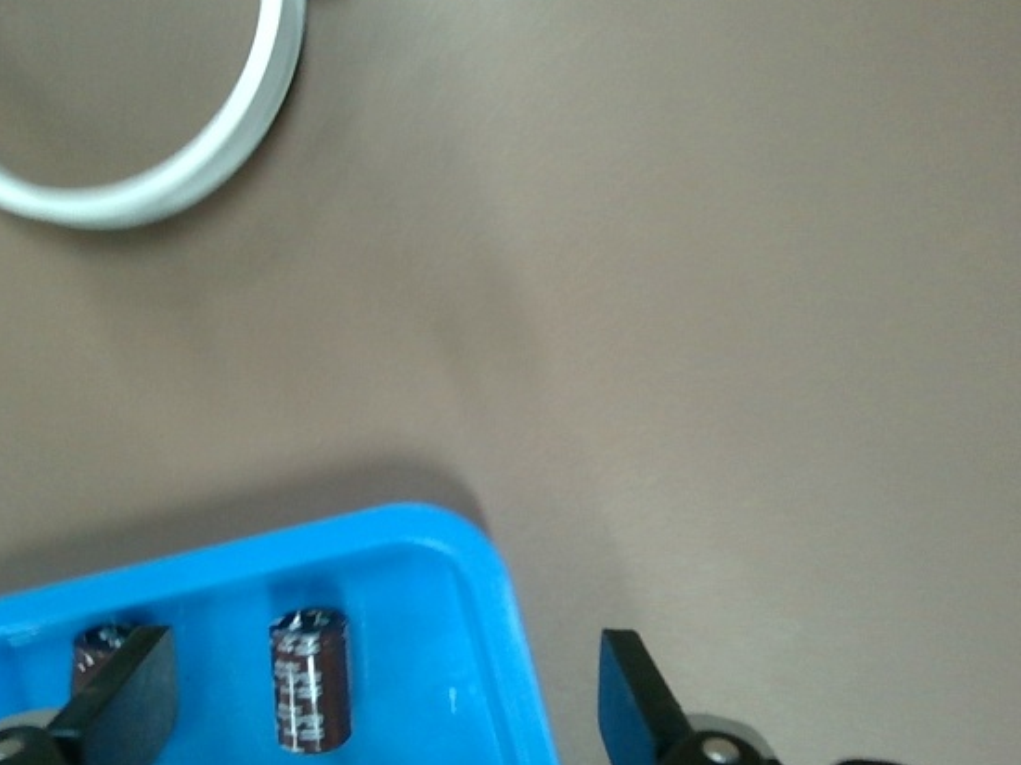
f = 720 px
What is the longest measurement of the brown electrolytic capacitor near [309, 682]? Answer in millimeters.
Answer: Approximately 49 mm
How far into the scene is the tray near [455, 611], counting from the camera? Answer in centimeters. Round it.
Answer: Approximately 28 cm
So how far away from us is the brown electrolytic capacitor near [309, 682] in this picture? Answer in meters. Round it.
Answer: Approximately 0.24 m
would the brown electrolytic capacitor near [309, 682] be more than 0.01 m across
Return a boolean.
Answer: True
